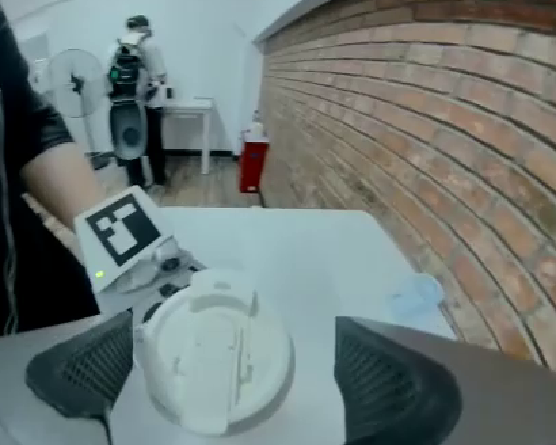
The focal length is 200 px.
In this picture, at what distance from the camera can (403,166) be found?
0.491 m

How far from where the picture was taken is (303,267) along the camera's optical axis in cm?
39.6

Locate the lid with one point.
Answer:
[210,361]

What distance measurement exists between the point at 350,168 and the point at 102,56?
2659mm

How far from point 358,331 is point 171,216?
0.448 meters

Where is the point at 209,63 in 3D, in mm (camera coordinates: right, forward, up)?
(-649, 1737, 1704)

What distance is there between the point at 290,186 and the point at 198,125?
1.589 metres

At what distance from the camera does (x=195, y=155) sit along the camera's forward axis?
2300 mm

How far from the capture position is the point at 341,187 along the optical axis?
0.751m

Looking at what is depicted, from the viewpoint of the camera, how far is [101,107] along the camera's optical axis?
1534 mm

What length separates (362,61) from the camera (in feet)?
1.872

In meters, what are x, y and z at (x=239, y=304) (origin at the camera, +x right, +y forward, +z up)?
(-0.020, 0.107, -0.045)

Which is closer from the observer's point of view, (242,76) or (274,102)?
(274,102)

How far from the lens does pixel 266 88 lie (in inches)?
67.78

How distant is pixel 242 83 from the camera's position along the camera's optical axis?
194.3 cm

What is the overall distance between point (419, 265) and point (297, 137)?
898 mm

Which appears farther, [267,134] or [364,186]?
[267,134]

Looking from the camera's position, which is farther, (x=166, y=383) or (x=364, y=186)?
(x=364, y=186)
